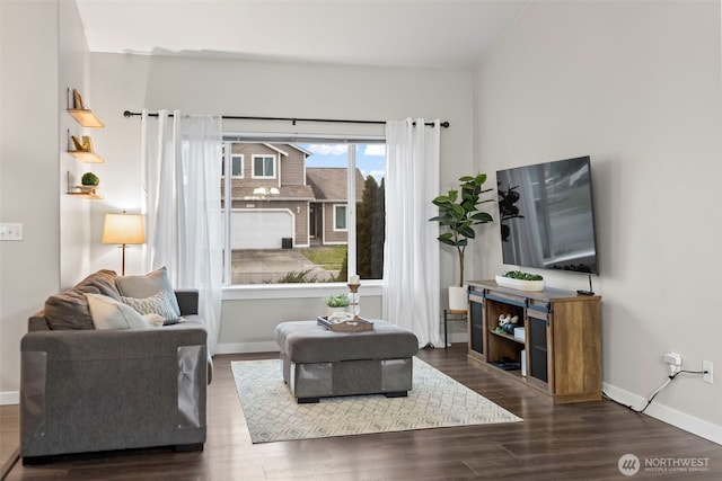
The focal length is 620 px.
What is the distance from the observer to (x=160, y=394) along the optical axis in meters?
3.22

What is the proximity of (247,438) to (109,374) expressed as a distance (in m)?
0.86

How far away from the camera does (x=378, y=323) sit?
4.75 m

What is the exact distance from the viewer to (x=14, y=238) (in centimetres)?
432

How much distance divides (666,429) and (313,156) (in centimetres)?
417

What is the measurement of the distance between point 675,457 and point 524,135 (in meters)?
3.21

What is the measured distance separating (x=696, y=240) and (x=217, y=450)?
9.78 ft

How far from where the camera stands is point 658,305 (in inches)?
155

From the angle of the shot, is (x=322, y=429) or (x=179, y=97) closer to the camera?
(x=322, y=429)

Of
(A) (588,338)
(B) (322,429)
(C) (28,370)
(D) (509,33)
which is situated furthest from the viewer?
(D) (509,33)

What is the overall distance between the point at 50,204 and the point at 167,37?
2095mm

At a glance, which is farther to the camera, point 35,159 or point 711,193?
point 35,159

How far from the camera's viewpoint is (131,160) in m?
5.90

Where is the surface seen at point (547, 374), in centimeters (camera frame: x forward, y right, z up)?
(436, 132, -95)

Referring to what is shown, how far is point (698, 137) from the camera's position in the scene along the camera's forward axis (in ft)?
11.8

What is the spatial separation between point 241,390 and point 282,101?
118 inches

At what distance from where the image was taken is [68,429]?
3.11 metres

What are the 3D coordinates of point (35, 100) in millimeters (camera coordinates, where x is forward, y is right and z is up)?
(4383, -2308, 992)

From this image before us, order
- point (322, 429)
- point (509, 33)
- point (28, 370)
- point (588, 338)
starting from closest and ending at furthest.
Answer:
point (28, 370) < point (322, 429) < point (588, 338) < point (509, 33)

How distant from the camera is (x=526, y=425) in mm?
3748

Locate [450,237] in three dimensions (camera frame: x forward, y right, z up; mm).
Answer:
(6227, 904, 34)

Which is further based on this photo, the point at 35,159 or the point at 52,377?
the point at 35,159

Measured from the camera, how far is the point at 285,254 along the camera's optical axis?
649 centimetres
